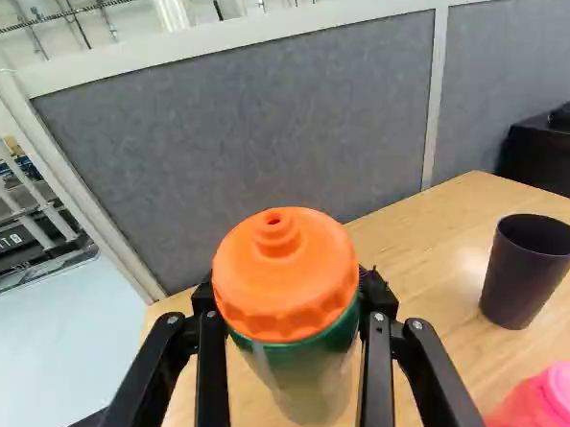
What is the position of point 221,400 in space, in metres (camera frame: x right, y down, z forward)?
(-0.024, 0.070, 0.084)

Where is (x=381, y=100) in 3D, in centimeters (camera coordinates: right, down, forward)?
(24.4, -28.8, 56.8)

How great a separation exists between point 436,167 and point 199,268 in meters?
0.789

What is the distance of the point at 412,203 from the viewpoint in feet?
2.199

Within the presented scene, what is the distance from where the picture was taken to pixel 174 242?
537 mm

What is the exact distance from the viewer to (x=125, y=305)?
158.7 centimetres

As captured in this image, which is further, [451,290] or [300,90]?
[300,90]

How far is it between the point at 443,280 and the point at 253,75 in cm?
55.4

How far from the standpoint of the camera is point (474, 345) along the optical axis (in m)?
0.330

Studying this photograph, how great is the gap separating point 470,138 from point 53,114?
1.060m

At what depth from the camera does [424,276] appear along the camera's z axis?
452 millimetres

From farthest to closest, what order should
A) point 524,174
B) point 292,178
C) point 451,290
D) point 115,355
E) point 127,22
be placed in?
point 127,22
point 115,355
point 524,174
point 292,178
point 451,290

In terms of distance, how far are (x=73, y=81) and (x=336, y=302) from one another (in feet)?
1.676

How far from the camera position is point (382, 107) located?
0.578m

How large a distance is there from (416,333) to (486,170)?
1.027m

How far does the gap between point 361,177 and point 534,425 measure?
562 mm

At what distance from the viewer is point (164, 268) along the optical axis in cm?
55.5

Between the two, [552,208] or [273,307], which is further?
[552,208]

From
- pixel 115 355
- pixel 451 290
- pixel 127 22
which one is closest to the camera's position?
pixel 451 290

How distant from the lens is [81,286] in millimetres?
1881

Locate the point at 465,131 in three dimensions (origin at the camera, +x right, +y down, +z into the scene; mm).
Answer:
(586, -266, 710)

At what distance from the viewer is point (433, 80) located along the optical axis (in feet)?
1.939

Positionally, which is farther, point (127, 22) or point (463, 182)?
point (127, 22)
